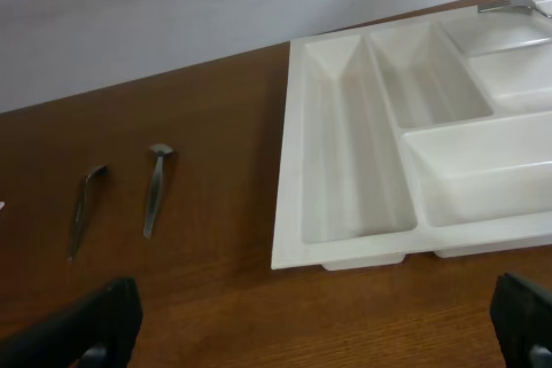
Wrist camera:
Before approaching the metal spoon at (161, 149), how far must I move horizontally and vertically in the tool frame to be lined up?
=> Move 175 mm to the left and 96 mm down.
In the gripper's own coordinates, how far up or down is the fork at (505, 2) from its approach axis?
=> In the gripper's frame, the vertical correction needed to align with the fork at (505, 2) is 50 mm up.
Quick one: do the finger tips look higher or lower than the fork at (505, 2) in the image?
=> The finger tips are lower in the image.
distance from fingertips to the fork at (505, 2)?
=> Estimated at 447 mm.
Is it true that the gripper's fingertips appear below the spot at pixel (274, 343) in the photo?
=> No.
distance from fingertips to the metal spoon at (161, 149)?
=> Estimated at 364 mm.
